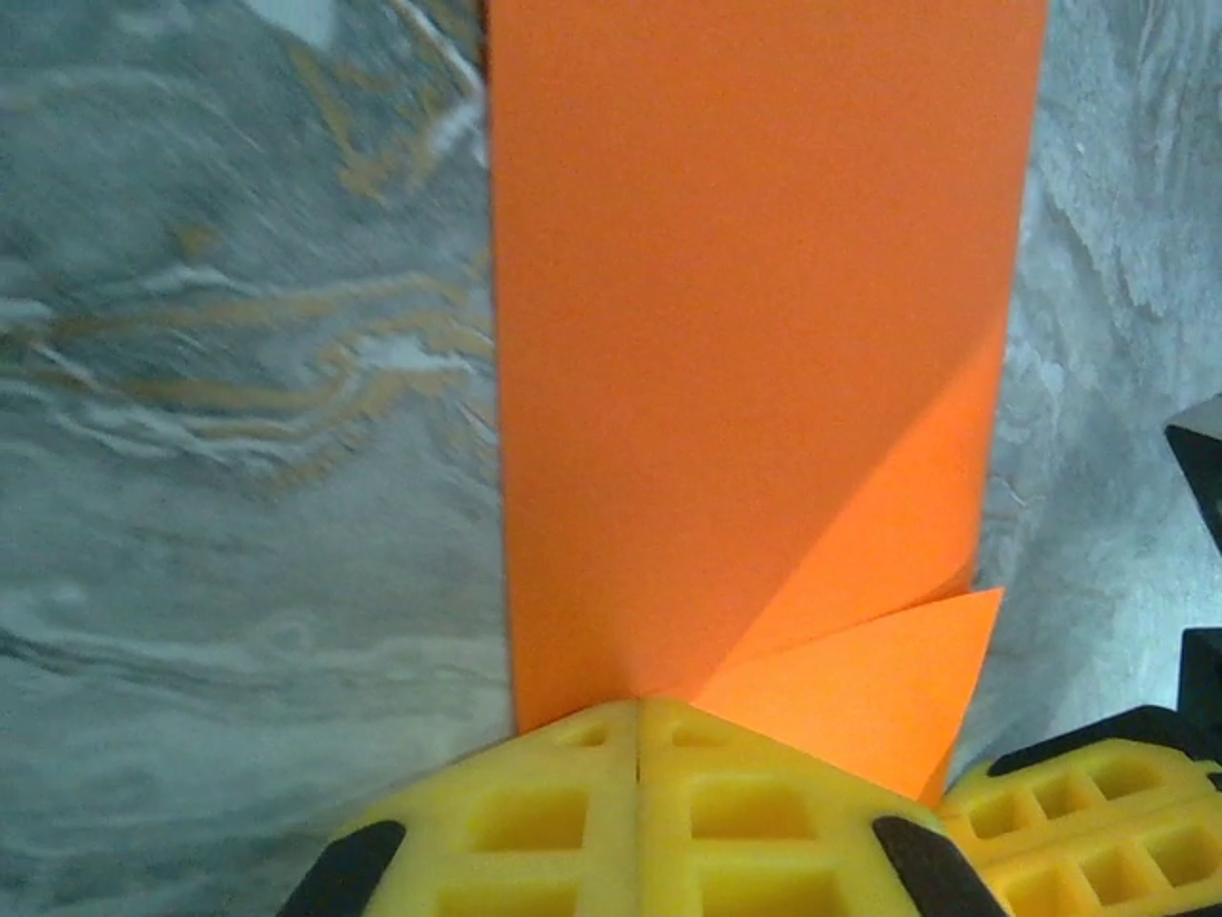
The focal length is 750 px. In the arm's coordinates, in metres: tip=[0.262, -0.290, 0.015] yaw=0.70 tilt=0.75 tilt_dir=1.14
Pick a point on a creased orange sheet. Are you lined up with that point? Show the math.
Creased orange sheet: pixel (757, 199)
Going straight down, the gripper lands at: (622, 736)
Offset right in the image ≈ 0.021 m
Offset up in the image ≈ 0.067 m
Image right, in the arm's axes = (cos(yaw), sin(yaw)) = (cos(0.70), sin(0.70)) = (0.765, 0.644)
Image up, in the arm's axes = (-sin(yaw), cos(yaw)) = (-0.644, 0.765)
Move = offset right × image right + offset up × image up = 0.021 × (0.765, 0.644) + 0.067 × (-0.644, 0.765) = (-0.027, 0.065) m
Target = tip + move = (0.262, -0.290) + (-0.027, 0.065) = (0.235, -0.225) m
Length of the move = √((-0.027)² + 0.065²) = 0.070 m
Lined up (within 0.02 m)? 0.070 ≥ 0.02, so no
